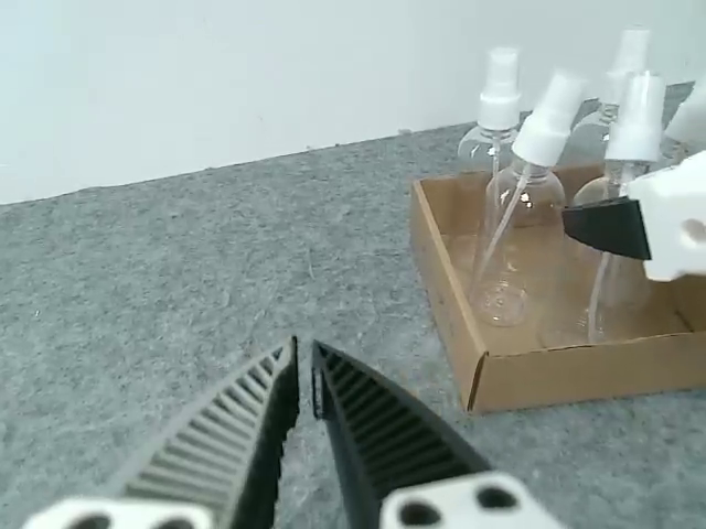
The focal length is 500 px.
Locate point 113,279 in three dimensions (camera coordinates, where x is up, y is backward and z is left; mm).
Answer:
(-8, -388, 185)

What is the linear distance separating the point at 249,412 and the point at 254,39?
1.419 ft

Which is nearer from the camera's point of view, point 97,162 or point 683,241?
point 683,241

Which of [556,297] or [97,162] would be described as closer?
[556,297]

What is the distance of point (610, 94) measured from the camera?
320 millimetres

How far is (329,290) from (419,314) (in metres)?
0.070

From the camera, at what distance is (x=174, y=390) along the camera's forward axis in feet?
1.001

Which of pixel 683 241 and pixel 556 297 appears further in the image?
pixel 556 297

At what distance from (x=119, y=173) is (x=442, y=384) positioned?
1.239 feet

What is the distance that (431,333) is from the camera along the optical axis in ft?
1.090

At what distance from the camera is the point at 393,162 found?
51.0 centimetres

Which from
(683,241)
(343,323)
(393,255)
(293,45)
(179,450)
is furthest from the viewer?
(293,45)

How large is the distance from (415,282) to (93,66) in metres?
0.333

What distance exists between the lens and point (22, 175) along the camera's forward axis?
466mm

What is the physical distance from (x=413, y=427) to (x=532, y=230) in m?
0.224

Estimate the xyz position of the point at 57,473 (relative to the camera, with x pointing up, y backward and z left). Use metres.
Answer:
(-0.109, -0.266, 0.157)

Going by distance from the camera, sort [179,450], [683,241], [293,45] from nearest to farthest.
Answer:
[179,450] → [683,241] → [293,45]

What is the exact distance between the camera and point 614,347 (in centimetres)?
25.4

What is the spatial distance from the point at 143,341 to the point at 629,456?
0.299 metres

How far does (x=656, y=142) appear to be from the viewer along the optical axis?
0.251 m

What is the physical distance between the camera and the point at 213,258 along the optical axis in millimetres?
403

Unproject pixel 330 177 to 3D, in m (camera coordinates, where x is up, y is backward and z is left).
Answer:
(0.090, -0.491, 0.021)

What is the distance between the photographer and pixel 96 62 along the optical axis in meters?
0.429
